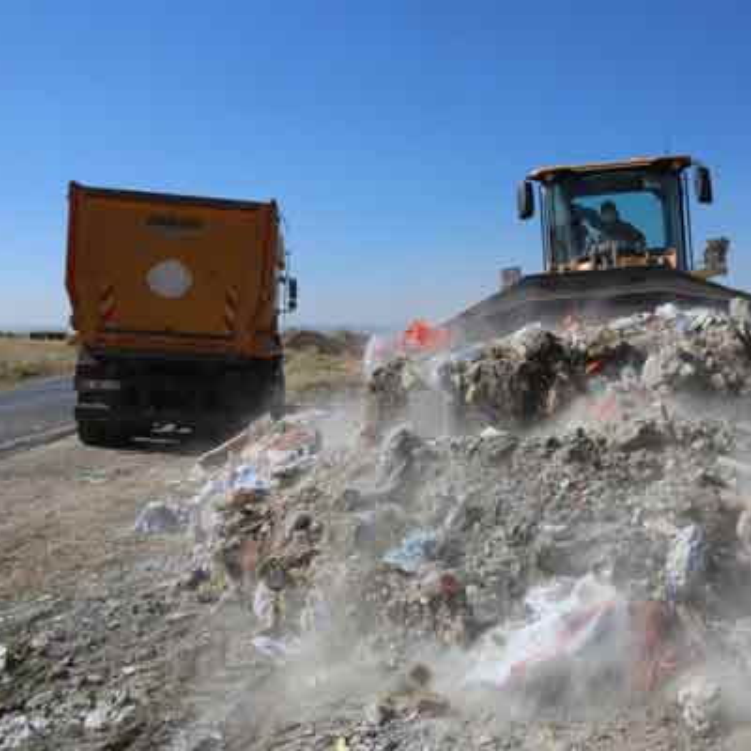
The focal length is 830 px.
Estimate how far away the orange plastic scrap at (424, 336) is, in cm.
676.6
